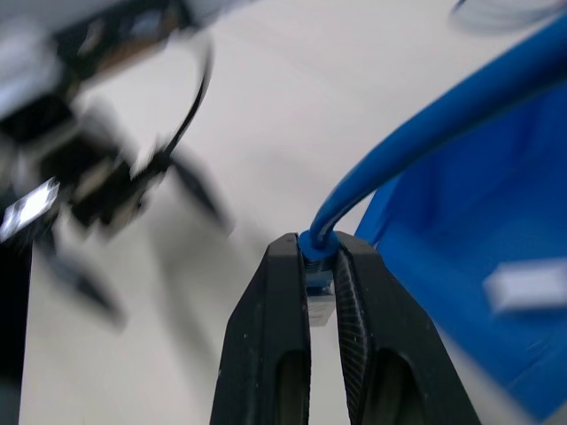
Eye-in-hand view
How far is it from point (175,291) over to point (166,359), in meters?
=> Straight line: 0.049 m.
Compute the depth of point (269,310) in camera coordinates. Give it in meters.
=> Close to 0.064 m.
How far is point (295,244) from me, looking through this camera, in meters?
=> About 0.084 m.
